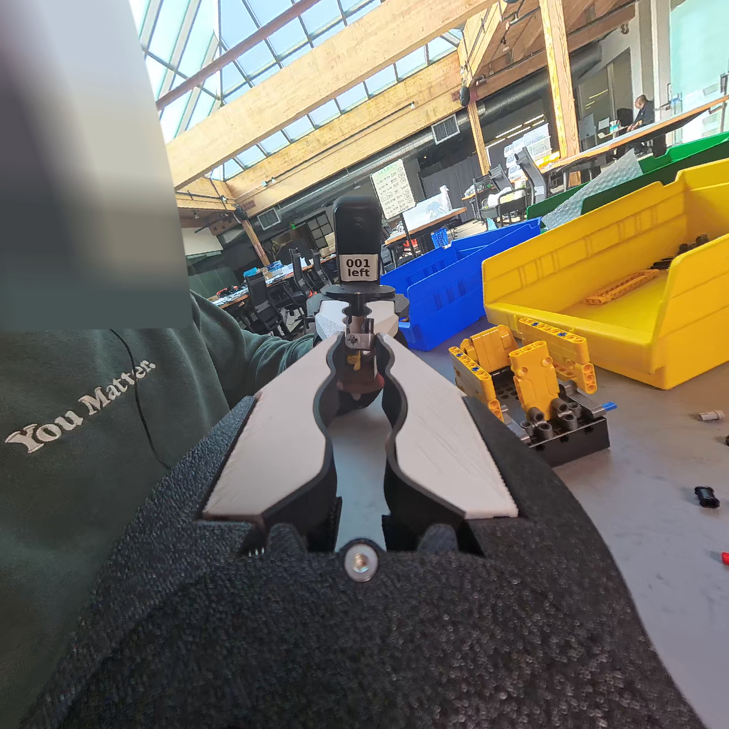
- Of the spot at (x=109, y=357) and the spot at (x=390, y=517), which one is farther from the camera?
= spot at (x=109, y=357)
- Which is more close to camera, the spot at (x=89, y=536) or the spot at (x=273, y=48)?
= spot at (x=89, y=536)
- checking depth order, the spot at (x=51, y=351) or the spot at (x=682, y=676) nearer the camera?
= spot at (x=682, y=676)
- How far into the scene is the spot at (x=556, y=458), counting from the camera? Report lengths in inches.
= 8.0
- How far is it from the spot at (x=89, y=536) over to the spot at (x=390, y=517)? Report lengths in inches.
= 7.8
